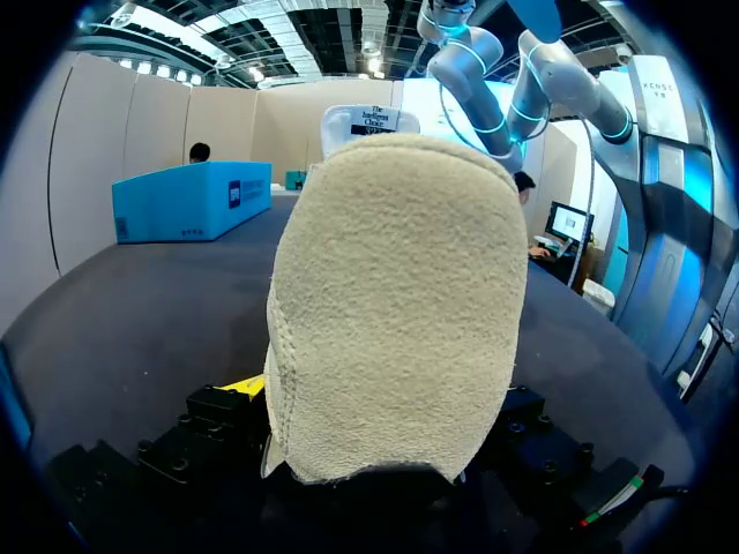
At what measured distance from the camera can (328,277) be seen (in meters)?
0.05

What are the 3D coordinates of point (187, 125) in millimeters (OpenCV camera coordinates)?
(-1770, -1558, 1528)

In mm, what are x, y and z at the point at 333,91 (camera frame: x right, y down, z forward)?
(-339, -1910, 1872)

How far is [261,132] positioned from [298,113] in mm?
461

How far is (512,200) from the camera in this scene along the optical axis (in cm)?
4.7

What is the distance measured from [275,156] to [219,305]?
2556 millimetres

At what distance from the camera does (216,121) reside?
5.710ft

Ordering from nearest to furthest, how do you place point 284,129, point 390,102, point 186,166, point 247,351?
point 247,351 → point 186,166 → point 390,102 → point 284,129

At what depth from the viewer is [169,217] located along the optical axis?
32.8 centimetres

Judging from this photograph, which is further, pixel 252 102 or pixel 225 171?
pixel 252 102

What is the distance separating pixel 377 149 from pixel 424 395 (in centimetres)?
5.4

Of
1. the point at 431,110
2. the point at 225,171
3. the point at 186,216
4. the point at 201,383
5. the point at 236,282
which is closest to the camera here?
the point at 201,383

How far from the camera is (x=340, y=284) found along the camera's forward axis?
4.9 cm

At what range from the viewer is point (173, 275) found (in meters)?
0.24

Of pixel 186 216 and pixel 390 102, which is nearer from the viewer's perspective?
pixel 186 216

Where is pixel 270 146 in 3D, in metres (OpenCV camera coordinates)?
(-1.022, -1.456, 2.156)

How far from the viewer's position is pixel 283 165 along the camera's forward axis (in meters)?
2.24

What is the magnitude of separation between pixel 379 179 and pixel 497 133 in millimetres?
616

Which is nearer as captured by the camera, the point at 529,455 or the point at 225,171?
the point at 529,455

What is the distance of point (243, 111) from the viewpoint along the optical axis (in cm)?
189.9

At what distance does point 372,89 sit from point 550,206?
2.20m

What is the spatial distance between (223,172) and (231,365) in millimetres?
379

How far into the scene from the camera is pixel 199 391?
0.06m
